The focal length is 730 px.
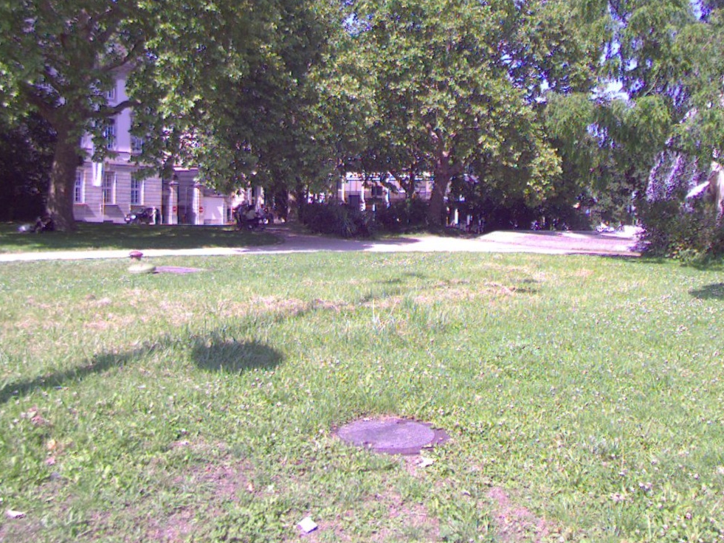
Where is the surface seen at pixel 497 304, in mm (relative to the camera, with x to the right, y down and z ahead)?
(1545, 355, 8380)

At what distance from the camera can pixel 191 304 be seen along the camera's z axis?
23.2 feet

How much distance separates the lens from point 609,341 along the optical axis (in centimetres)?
697

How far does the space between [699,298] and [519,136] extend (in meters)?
29.4

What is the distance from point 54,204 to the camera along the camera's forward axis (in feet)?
94.4

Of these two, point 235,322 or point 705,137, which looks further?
point 705,137

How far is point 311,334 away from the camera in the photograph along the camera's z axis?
20.0 feet

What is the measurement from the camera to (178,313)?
6409 mm

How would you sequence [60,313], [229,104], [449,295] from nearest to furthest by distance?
[60,313] < [449,295] < [229,104]

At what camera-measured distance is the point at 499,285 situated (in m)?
10.3

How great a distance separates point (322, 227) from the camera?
33.4 m

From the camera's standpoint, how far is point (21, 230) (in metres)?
25.5

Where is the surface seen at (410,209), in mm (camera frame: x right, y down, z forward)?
(3177, -3903, 47235)

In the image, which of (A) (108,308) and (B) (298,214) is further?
(B) (298,214)

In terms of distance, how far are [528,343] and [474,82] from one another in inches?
1225

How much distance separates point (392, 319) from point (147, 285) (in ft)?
11.1

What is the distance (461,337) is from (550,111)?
1931 centimetres

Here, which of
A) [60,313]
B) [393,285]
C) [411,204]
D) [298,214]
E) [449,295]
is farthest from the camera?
[411,204]

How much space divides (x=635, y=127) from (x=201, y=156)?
1326cm

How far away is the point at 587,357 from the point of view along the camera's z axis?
6122 mm

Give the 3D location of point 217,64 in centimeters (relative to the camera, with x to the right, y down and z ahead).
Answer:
(-420, -577, 2076)

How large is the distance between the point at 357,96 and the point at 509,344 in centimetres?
2341

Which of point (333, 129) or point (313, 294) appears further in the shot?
point (333, 129)
